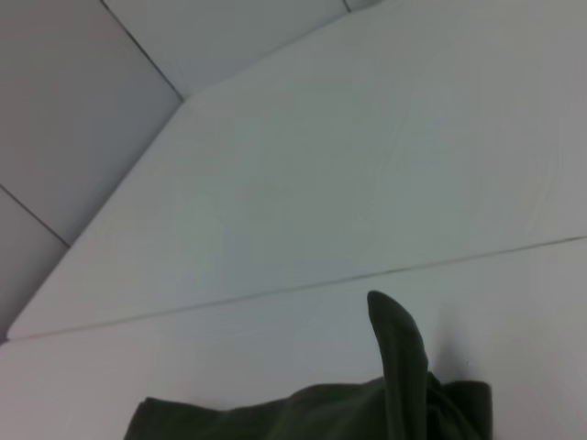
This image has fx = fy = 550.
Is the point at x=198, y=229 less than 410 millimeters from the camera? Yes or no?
no
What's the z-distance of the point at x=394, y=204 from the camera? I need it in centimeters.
The point at x=394, y=204 sits about 45.2 centimeters away.
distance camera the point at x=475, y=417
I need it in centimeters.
It's roughly 27.3 centimeters from the lens.
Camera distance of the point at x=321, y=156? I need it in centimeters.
Depth: 59.6 centimeters.
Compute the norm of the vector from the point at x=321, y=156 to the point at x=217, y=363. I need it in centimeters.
It comes to 25.7 centimeters.
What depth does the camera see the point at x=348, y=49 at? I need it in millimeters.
800 millimeters, roughly.
